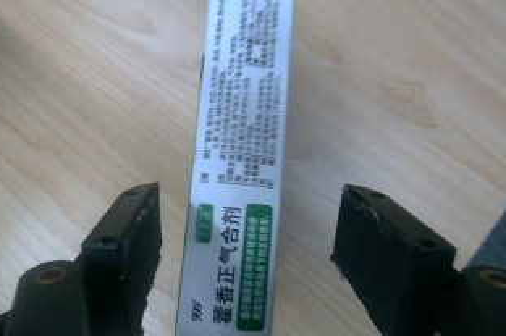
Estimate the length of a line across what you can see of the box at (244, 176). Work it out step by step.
Physical size ≈ 2.6 cm
Edge pixels: (193, 173), (280, 179)
Size in pixels = √((280 - 193)² + (179 - 173)²) = 87 px
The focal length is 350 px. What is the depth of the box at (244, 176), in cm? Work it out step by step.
Depth = focal length · physical size / size in pixels = 350 · 2.6 / 87 = 10.5 cm
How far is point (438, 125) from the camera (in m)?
0.205
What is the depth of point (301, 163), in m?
0.200
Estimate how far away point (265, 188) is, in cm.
10.4
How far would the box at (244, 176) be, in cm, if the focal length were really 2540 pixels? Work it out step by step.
Depth = focal length · physical size / size in pixels = 2540 · 2.6 / 87 = 75.9 cm
